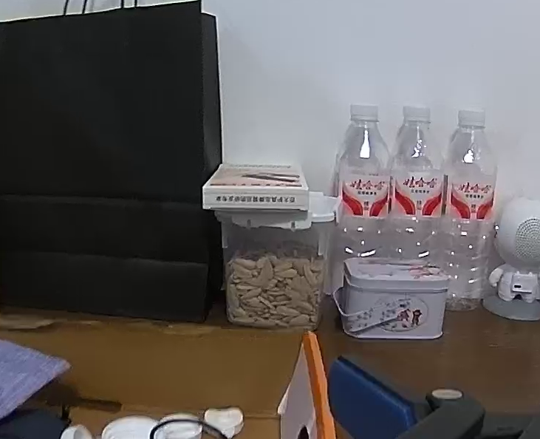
depth reading for the surface at x=396, y=221 ... 23.6 in.
the surface at x=299, y=338 to the surface at x=396, y=221 straight line ... 10.7 in.
distance camera to the surface at x=299, y=338 ... 14.5 in.
the surface at x=110, y=289 depth (from camera) ... 22.1 in.
the surface at x=44, y=359 or the surface at x=451, y=230 in front ... The surface at x=44, y=359.
the surface at x=522, y=319 camera range ... 23.0 in.
